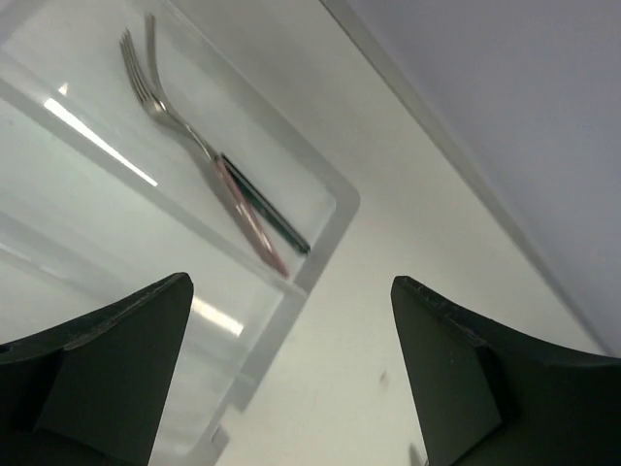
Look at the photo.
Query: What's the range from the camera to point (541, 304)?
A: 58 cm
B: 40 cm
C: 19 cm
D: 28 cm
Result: A
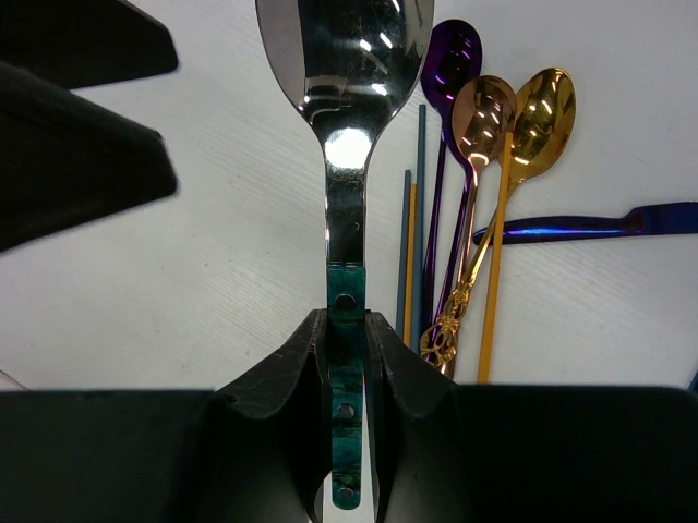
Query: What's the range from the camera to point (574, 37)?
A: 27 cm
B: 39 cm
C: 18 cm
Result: A
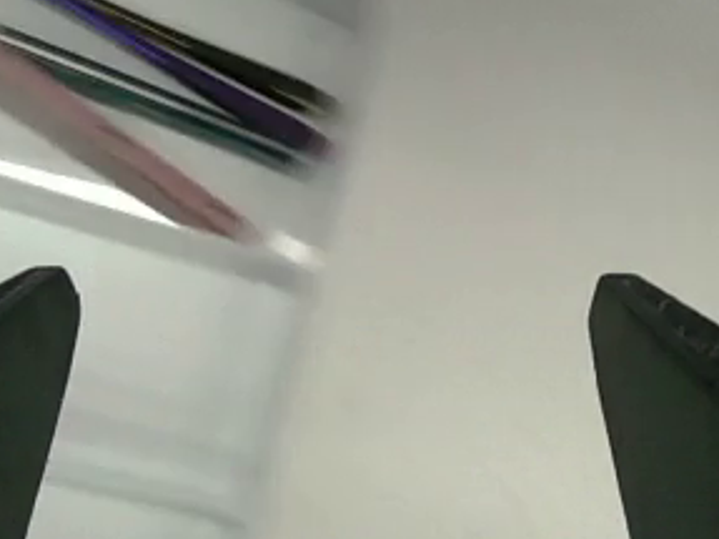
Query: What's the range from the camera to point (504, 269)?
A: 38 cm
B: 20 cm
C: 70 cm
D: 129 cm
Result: A
